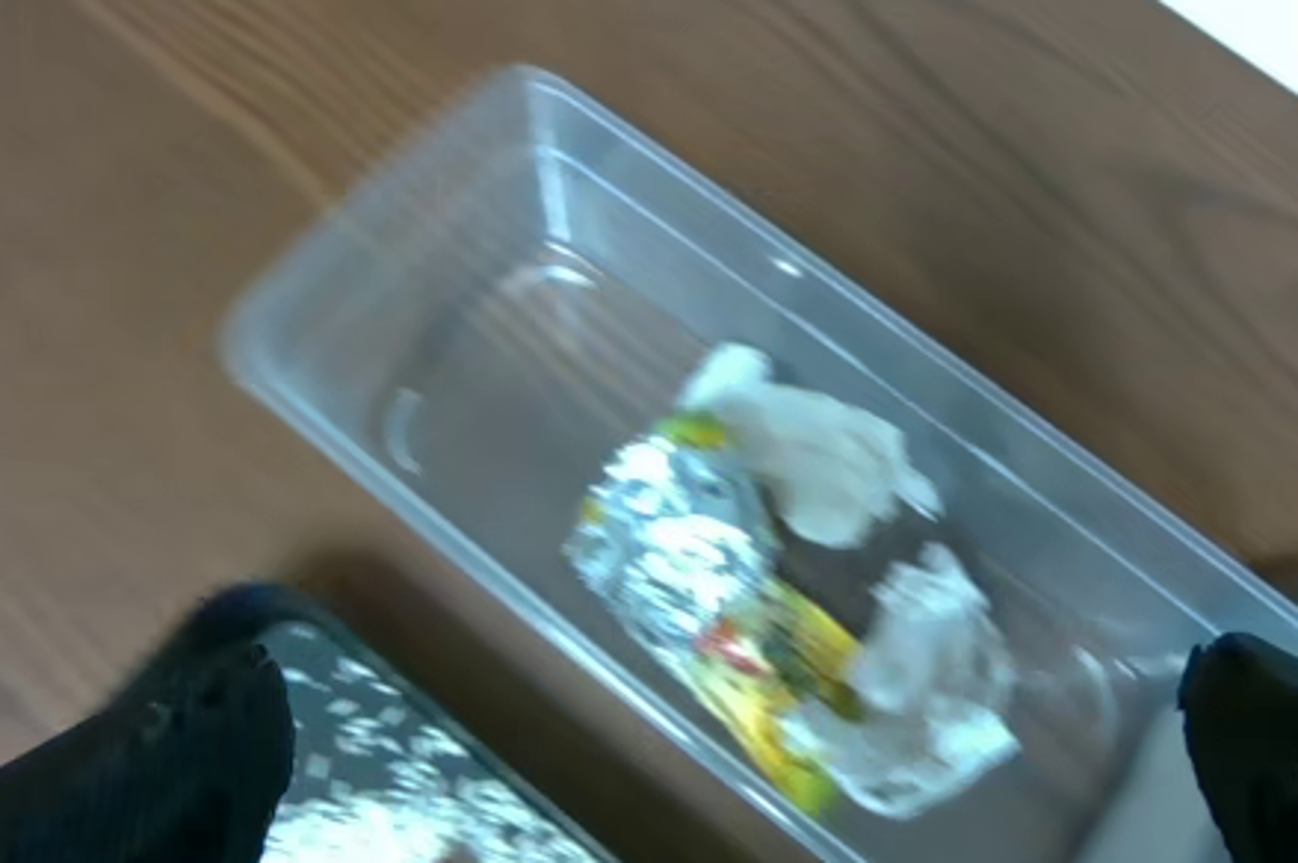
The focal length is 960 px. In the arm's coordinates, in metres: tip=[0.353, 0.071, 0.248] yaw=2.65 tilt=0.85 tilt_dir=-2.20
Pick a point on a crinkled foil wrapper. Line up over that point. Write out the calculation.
Crinkled foil wrapper: at (675, 539)
Where the gripper would land: (616, 723)
Offset right in the picture ≈ 0.014 m
Offset up in the picture ≈ 0.056 m
Picture right, in the arm's axes = (cos(yaw), sin(yaw)) = (cos(2.65), sin(2.65)) = (-0.882, 0.472)
Picture up, in the arm's axes = (-sin(yaw), cos(yaw)) = (-0.472, -0.882)
Move = offset right × picture right + offset up × picture up = 0.014 × (-0.882, 0.472) + 0.056 × (-0.472, -0.882) = (-0.039, -0.043) m
Target = tip + move = (0.353, 0.071) + (-0.039, -0.043) = (0.314, 0.028) m
Distance to move = √((-0.039)² + (-0.043)²) = 0.058 m
Lined up before the move (within 0.02 m)? 0.058 ≥ 0.02, so no
